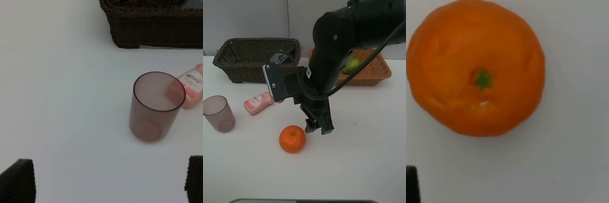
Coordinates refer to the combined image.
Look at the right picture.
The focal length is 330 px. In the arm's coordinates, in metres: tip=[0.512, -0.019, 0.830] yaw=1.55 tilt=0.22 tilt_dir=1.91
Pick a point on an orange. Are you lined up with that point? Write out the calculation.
Orange: at (475, 66)
Spot straight below the gripper: (503, 128)
Offset right in the picture ≈ -0.013 m
Offset up in the picture ≈ 0.033 m
Picture right, in the arm's axes = (cos(yaw), sin(yaw)) = (cos(1.55), sin(1.55)) = (0.021, 1.000)
Picture up, in the arm's axes = (-sin(yaw), cos(yaw)) = (-1.000, 0.021)
Move = offset right · picture right + offset up · picture up = -0.013 · (0.021, 1.000) + 0.033 · (-1.000, 0.021) = (-0.033, -0.012) m
Goal = tip + move = (0.512, -0.019) + (-0.033, -0.012) = (0.479, -0.031) m
Distance to move = √((-0.033)² + (-0.012)²) = 0.035 m
Lined up (within 0.02 m)? 0.035 ≥ 0.02, so no
